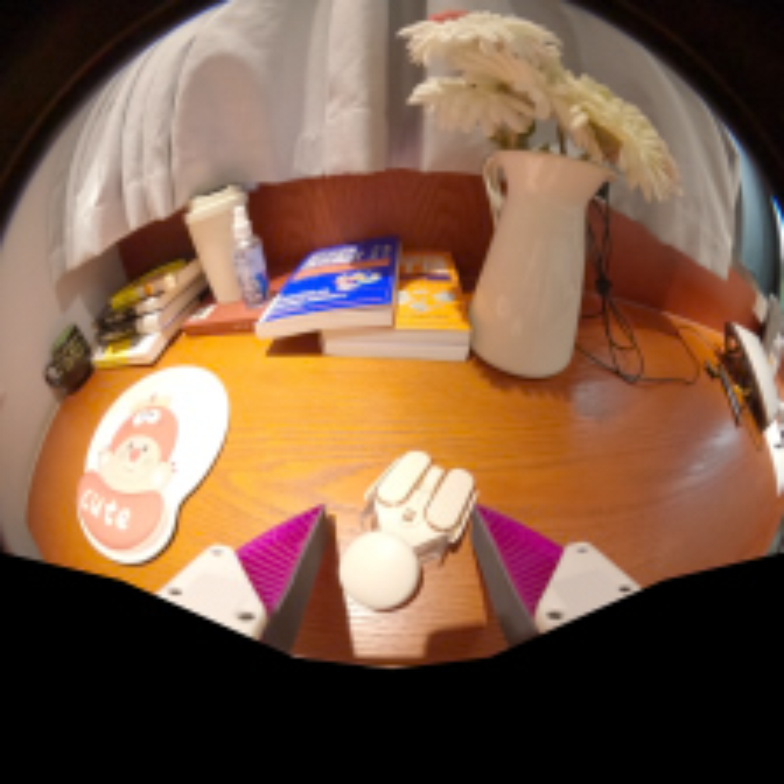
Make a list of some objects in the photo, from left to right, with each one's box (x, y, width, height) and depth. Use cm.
1. white plastic device: [158, 546, 112, 94]; 7.1 cm
2. orange book: [182, 298, 88, 38]; 35.0 cm
3. white cup: [186, 186, 62, 115]; 27.2 cm
4. clear spray bottle: [234, 206, 36, 102]; 31.4 cm
5. blue book: [256, 238, 143, 102]; 31.6 cm
6. orange book: [322, 248, 147, 112]; 30.6 cm
7. white round object: [340, 532, 80, 77]; 14.4 cm
8. white plastic device: [364, 452, 112, 108]; 17.3 cm
9. white pitcher vase: [469, 150, 143, 228]; 25.1 cm
10. white plastic device: [536, 542, 104, 92]; 7.1 cm

